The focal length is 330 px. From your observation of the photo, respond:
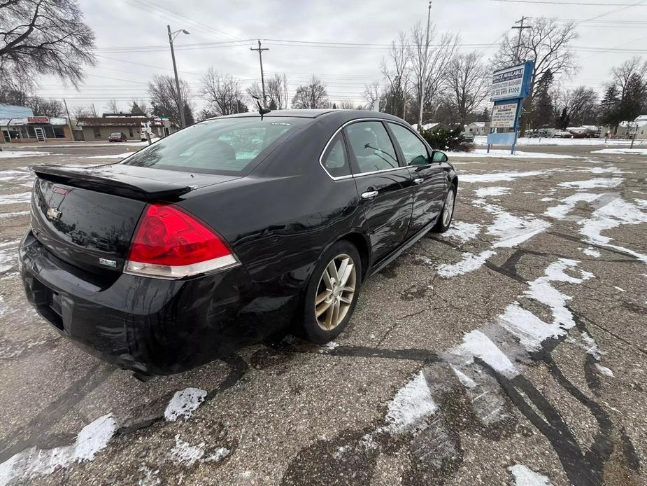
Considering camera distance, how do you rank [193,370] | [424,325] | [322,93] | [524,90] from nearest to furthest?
[193,370] < [424,325] < [524,90] < [322,93]

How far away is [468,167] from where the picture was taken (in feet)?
43.1

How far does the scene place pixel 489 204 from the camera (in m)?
6.65

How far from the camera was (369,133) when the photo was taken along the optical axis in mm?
2930

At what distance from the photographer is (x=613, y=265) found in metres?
3.70

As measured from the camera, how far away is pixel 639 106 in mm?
51781

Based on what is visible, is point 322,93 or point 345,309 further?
point 322,93

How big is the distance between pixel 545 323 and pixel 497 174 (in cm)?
961

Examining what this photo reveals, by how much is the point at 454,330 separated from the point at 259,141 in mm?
1999

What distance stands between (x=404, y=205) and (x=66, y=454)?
9.26ft

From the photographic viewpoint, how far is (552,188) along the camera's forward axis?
8.23 m

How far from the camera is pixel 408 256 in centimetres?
397

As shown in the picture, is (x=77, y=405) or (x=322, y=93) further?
(x=322, y=93)

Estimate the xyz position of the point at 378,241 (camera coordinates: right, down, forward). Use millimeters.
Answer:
(452, -9, 2707)

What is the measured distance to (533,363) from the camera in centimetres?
217

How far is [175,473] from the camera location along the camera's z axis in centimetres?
148

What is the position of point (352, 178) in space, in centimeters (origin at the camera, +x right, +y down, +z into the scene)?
(21, -46, 240)

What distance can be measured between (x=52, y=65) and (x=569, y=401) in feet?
114

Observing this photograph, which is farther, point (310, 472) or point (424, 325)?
point (424, 325)

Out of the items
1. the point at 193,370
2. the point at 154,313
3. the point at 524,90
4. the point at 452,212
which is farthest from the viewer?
the point at 524,90

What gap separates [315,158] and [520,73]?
2155 cm

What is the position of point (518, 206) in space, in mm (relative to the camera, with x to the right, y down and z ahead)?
(3809, -717, 6457)

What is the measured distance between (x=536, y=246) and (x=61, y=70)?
33.8 meters
